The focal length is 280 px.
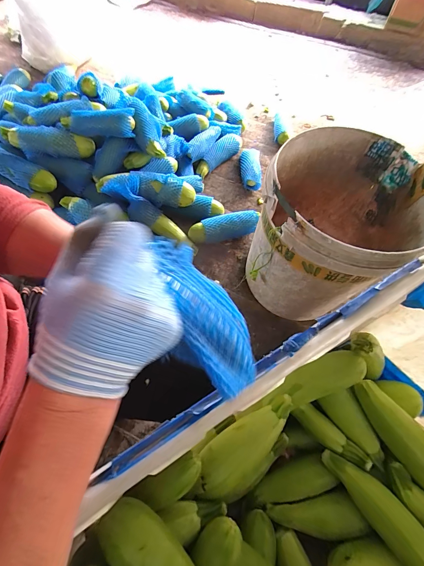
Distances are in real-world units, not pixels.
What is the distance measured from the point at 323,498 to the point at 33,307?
0.600 m

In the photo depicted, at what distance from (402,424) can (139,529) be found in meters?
0.441

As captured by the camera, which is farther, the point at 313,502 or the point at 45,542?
the point at 313,502

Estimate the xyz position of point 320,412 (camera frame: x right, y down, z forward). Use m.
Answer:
(0.205, 0.242, 0.569)

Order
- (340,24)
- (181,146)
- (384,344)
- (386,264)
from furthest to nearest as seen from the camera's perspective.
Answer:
(340,24) → (181,146) → (384,344) → (386,264)

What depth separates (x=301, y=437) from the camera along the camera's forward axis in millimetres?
587

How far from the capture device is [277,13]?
165.4 centimetres

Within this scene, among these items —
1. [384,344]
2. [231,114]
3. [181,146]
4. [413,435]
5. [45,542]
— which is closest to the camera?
[45,542]

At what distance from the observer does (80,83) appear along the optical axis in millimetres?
765

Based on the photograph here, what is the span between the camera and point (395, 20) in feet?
4.535

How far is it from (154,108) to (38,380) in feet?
3.062

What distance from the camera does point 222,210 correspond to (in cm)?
84.4

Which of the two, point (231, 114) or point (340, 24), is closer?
point (231, 114)

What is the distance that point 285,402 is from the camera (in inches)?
19.25

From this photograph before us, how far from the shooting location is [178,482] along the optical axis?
0.413 metres

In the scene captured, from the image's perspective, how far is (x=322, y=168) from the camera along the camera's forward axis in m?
0.636

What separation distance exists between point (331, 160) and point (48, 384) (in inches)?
26.09

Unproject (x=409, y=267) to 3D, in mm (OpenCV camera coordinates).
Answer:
(276, -24, 406)

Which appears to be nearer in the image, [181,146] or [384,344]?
[384,344]

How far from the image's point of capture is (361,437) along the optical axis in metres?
0.538

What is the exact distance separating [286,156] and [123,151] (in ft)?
1.530

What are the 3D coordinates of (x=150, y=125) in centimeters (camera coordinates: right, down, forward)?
(-17.4, -44.8, 75.8)

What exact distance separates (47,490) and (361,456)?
0.531m
